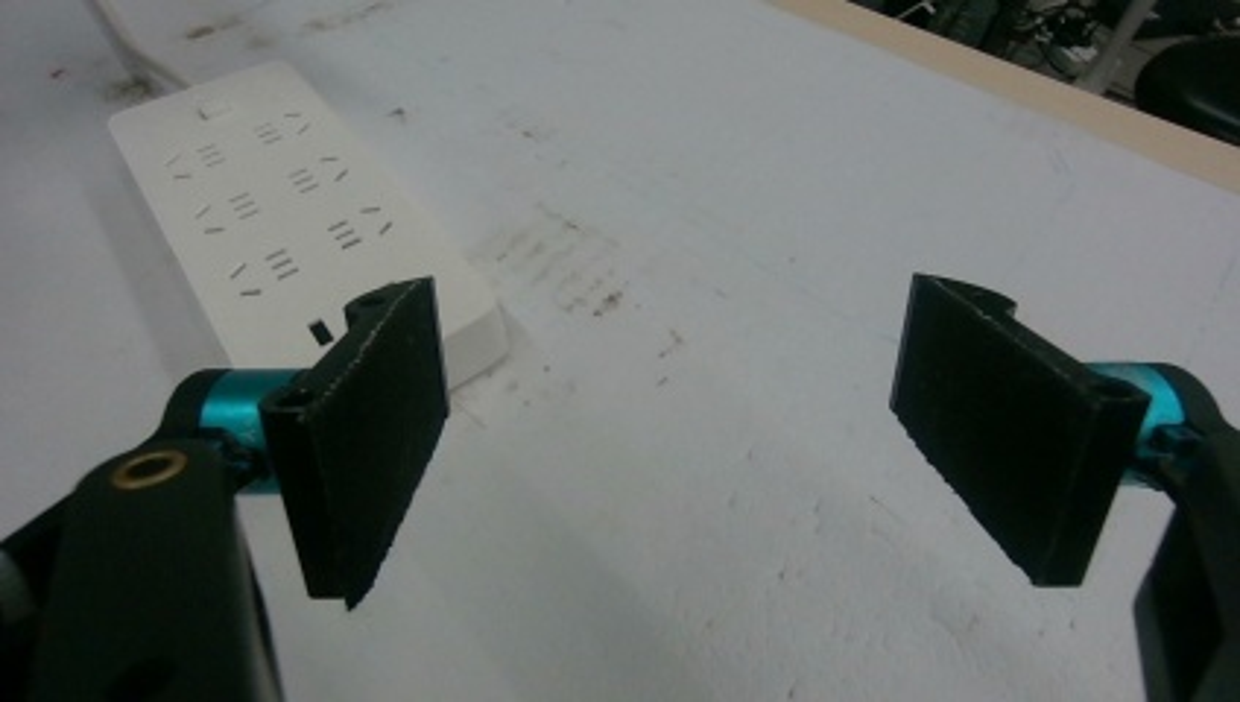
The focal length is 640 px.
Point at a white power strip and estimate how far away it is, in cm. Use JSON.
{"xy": [293, 226], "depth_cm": 25.0}
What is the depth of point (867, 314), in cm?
26.1
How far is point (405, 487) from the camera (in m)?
0.095
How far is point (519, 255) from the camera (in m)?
0.281
